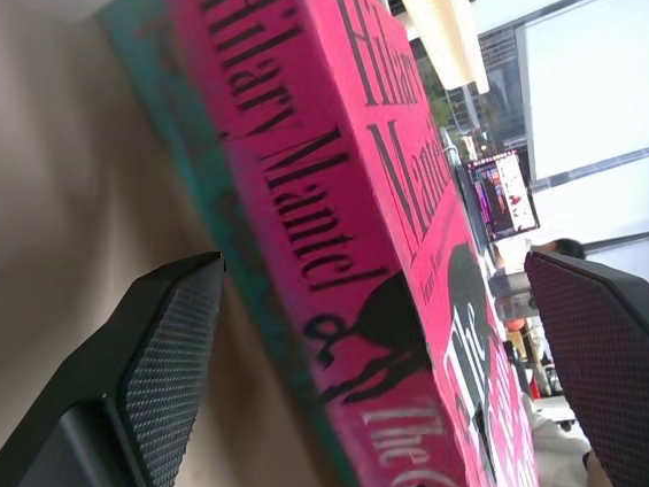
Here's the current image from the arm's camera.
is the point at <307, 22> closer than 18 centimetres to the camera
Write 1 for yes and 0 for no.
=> 1
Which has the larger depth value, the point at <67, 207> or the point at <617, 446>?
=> the point at <67, 207>
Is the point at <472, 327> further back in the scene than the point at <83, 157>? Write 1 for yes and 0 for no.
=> 1
